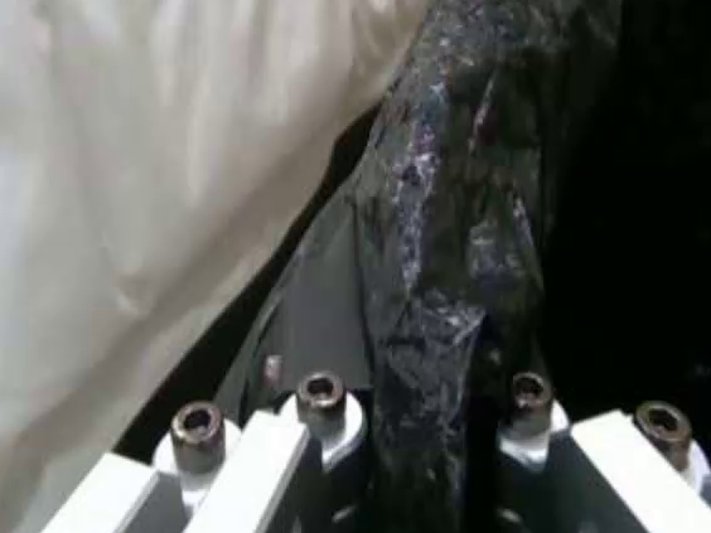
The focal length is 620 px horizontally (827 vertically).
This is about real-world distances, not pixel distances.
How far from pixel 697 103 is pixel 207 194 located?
0.27m

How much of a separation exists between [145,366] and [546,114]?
0.30m

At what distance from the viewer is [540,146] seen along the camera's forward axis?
12.4 centimetres

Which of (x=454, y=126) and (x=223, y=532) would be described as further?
(x=454, y=126)

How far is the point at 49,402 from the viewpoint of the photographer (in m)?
0.29

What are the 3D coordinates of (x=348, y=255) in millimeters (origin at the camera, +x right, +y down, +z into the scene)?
(-1, -2, 118)

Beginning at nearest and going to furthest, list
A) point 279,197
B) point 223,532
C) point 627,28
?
point 223,532 → point 627,28 → point 279,197

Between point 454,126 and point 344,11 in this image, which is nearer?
point 454,126

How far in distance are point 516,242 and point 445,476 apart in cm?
3.5

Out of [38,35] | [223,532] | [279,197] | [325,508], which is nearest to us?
[223,532]

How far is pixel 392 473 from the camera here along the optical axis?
96 mm

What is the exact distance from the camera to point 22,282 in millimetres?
283

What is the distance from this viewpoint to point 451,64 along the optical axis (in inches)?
4.63

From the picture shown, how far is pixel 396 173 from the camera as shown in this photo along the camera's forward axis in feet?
0.36

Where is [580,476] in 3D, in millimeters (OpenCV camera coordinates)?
(29, 21, 82)

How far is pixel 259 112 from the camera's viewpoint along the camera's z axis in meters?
0.41

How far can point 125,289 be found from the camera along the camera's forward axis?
0.34 meters

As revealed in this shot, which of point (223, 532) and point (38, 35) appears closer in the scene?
point (223, 532)

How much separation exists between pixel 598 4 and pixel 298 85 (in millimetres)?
311

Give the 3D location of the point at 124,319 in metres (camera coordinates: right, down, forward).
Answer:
(-0.128, 0.022, 0.337)

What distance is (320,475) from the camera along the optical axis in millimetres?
90

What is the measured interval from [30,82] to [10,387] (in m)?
0.11

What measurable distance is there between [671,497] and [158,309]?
329 millimetres
